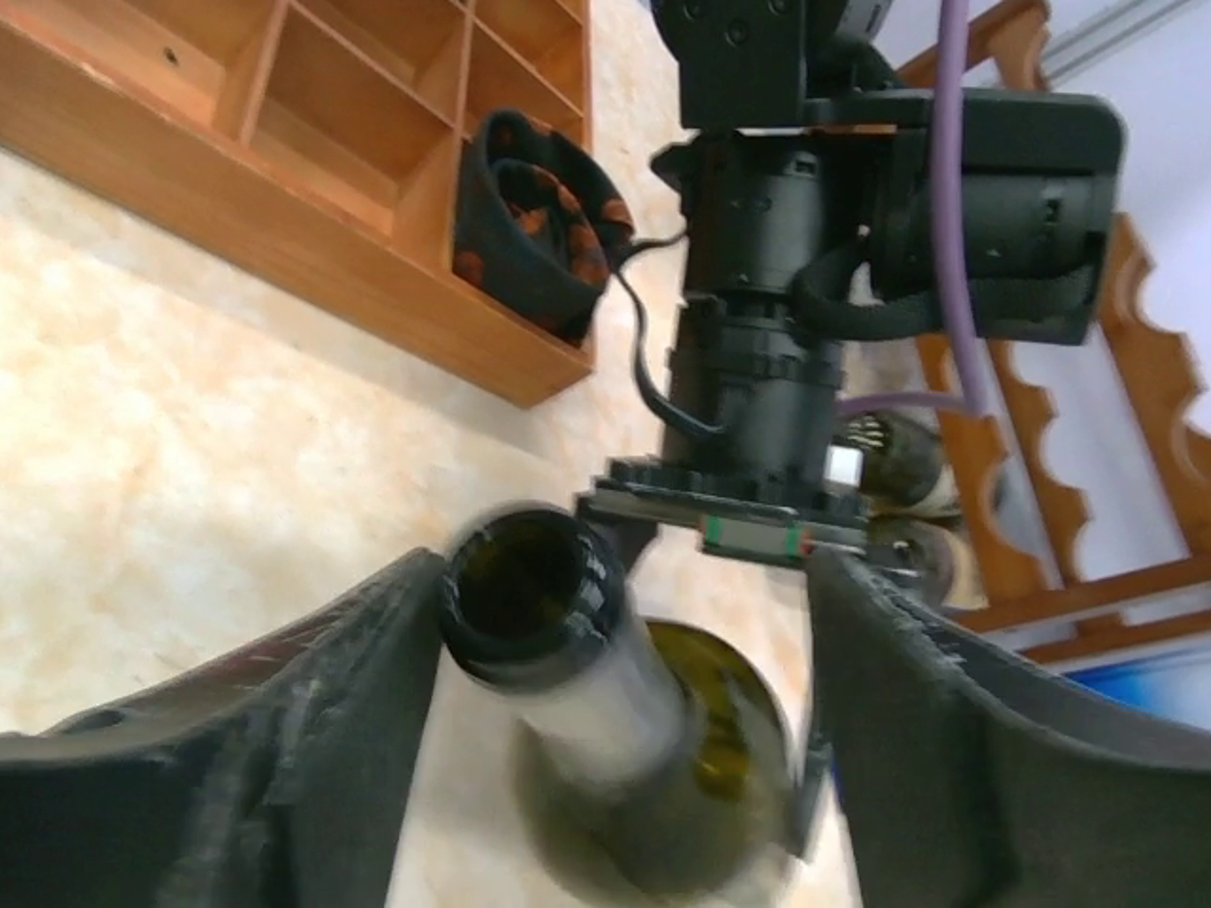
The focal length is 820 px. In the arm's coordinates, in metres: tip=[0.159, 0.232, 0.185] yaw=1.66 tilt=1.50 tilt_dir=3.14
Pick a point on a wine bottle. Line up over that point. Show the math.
Wine bottle: at (623, 761)
Going straight down, the gripper lands at: (181, 735)
Gap right in the image ≈ 0.024 m
Gap up in the image ≈ -0.026 m
Image right, in the arm's axes = (cos(yaw), sin(yaw)) = (cos(1.66), sin(1.66)) = (-0.089, 0.996)
Image up, in the arm's axes = (-sin(yaw), cos(yaw)) = (-0.996, -0.089)
Move = gap right * image right + gap up * image up = 0.024 * (-0.089, 0.996) + (-0.026) * (-0.996, -0.089) = (0.024, 0.026) m
Goal = tip + move = (0.159, 0.232) + (0.024, 0.026) = (0.183, 0.258) m
Distance to move = sqrt(0.024^2 + 0.026^2) = 0.035 m
Lined up to begin with (within 0.02 m)? 0.035 >= 0.02, so no
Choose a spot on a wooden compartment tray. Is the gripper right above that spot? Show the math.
Wooden compartment tray: at (239, 171)
Going straight down, the gripper lands at: (181, 735)
Gap right in the image ≈ -0.056 m (measured parallel to the ground, though from here the point appears right of the landing spot)
Gap up in the image ≈ 0.165 m
Image right, in the arm's axes = (cos(yaw), sin(yaw)) = (cos(1.66), sin(1.66)) = (-0.089, 0.996)
Image up, in the arm's axes = (-sin(yaw), cos(yaw)) = (-0.996, -0.089)
Move = gap right * image right + gap up * image up = -0.056 * (-0.089, 0.996) + 0.165 * (-0.996, -0.089) = (-0.159, -0.070) m
Goal = tip + move = (0.159, 0.232) + (-0.159, -0.070) = (0.000, 0.162) m
Distance to move = sqrt((-0.159)^2 + (-0.070)^2) = 0.174 m
Lined up (within 0.02 m)? 0.174 >= 0.02, so no
